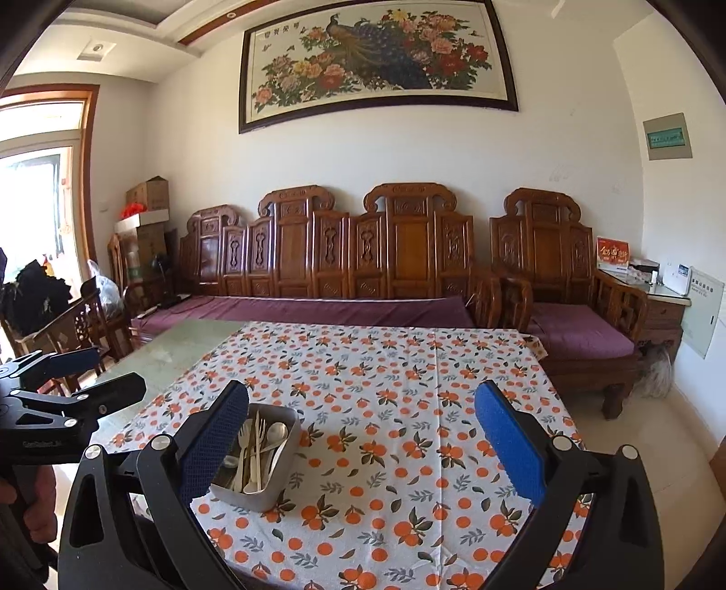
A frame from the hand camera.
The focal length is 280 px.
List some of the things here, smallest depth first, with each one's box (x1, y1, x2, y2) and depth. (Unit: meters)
gray metal tray: [211, 403, 301, 512], 0.315 m
orange patterned tablecloth: [108, 322, 579, 590], 0.385 m
silver spoon: [262, 422, 288, 452], 0.479 m
wooden armchair: [490, 188, 648, 419], 1.016 m
wooden sofa: [125, 183, 501, 341], 1.516 m
cardboard box: [119, 223, 167, 282], 1.583 m
cardboard box: [115, 209, 169, 234], 1.590 m
cardboard box: [126, 176, 170, 211], 1.689 m

